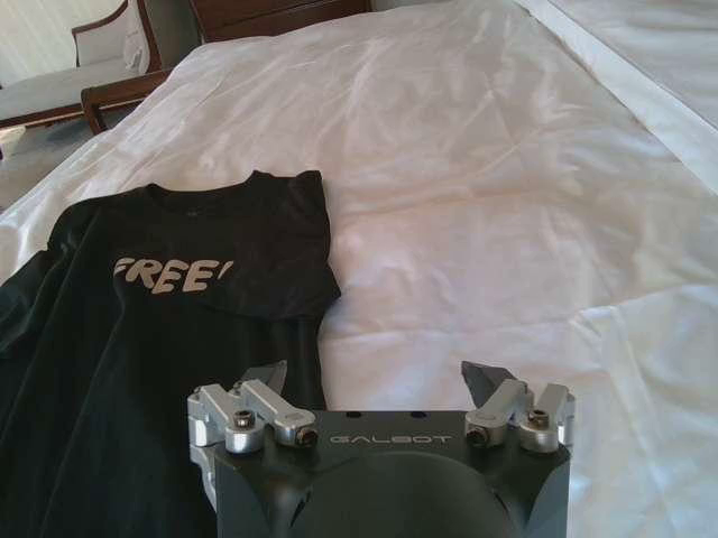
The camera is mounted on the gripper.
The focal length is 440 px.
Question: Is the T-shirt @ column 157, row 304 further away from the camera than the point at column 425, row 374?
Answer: yes

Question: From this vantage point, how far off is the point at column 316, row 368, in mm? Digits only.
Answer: 389

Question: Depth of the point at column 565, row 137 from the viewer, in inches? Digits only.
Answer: 23.0

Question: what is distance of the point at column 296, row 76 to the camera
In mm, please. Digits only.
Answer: 1038

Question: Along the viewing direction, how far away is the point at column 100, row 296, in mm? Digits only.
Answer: 528

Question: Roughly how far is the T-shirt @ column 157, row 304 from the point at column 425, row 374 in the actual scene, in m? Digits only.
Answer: 0.306

